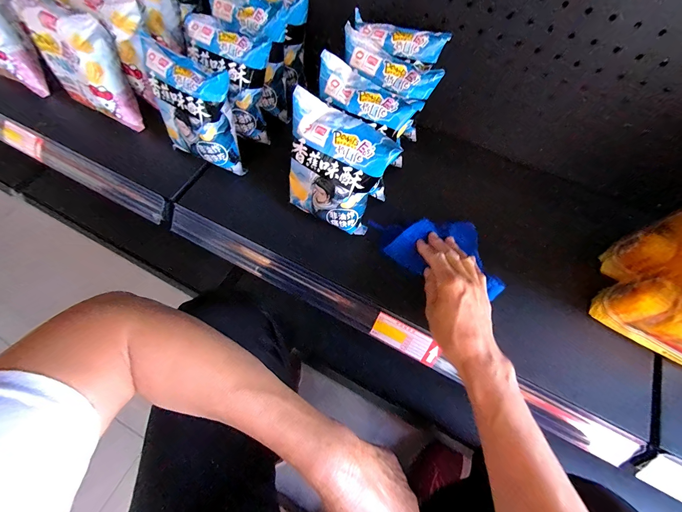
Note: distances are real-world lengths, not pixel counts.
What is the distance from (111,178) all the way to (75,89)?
13.9 cm

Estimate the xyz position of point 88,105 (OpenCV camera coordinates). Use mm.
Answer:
(-419, -249, 479)

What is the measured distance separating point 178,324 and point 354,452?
186 mm

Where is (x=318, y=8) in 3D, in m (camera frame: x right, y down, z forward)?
(-0.034, -0.374, 0.436)

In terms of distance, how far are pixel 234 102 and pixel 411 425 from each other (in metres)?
0.744

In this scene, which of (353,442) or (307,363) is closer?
(353,442)

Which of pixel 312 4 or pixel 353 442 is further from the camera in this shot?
pixel 312 4

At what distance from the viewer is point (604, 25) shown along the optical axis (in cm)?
31.7

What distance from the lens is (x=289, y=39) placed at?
0.453 metres

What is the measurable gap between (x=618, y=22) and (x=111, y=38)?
0.646 metres

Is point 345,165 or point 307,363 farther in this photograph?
point 307,363

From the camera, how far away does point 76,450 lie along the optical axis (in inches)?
7.58

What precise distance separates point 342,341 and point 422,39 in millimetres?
628

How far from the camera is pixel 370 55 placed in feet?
1.218

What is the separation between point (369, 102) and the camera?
13.62 inches

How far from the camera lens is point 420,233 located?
16.25 inches

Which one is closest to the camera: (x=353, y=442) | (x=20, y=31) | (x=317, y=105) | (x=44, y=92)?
(x=353, y=442)

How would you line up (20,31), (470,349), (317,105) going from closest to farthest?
1. (470,349)
2. (317,105)
3. (20,31)

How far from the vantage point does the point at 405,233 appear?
0.410m

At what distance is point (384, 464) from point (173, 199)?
17.90 inches

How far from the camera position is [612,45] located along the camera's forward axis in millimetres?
328

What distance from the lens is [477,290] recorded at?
33.7 centimetres

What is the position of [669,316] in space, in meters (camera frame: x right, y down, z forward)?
(0.368, 0.068, 0.323)
